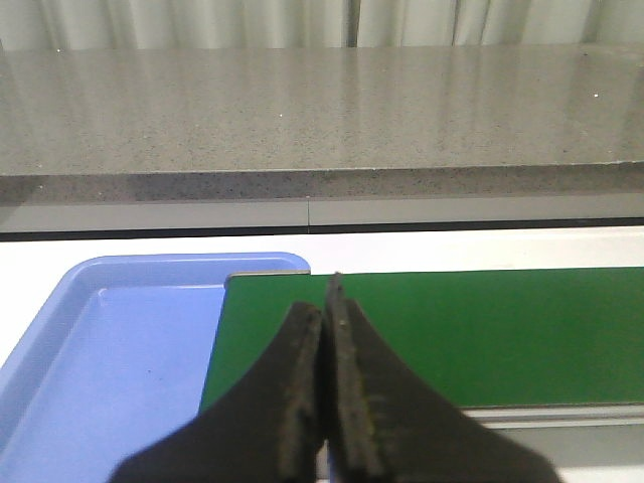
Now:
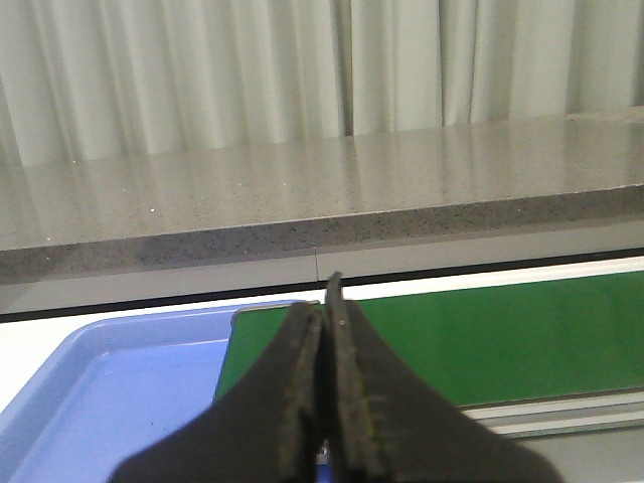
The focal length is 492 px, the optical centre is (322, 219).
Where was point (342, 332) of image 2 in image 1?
on the gripper
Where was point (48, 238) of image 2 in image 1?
[40, 165]
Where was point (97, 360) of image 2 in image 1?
[95, 297]
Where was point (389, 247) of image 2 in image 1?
[382, 200]
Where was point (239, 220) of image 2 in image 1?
[235, 163]
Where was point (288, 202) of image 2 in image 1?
[284, 142]
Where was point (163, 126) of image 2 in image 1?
[153, 19]
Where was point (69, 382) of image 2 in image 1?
[70, 321]
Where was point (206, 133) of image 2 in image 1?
[200, 31]
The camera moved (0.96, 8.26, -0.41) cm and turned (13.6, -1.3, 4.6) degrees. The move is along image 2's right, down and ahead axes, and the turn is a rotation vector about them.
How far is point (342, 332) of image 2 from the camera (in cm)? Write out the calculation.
Match in image 1: it moves with the camera, so can't triangulate
Depth ≈ 9.2 cm
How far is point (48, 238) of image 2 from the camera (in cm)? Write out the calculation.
Match in image 1: (40, 165)
Lens distortion: small
Corrected for the turn = (40, 165) rotated by (-13.6, 1.3, -4.6) degrees = (54, 305)
Shift in y = 305 - 238 = 67 px
Pixels from centre = 305 - 219 = 86 px
Depth = (focal length * move down - pixels from centre * move ahead) / shift = (492 * 8.26 - 86 * (-0.41)) / 67 = (4063.92 - (-35.26)) / 67 = 4099.18 / 67 = 61.2 cm
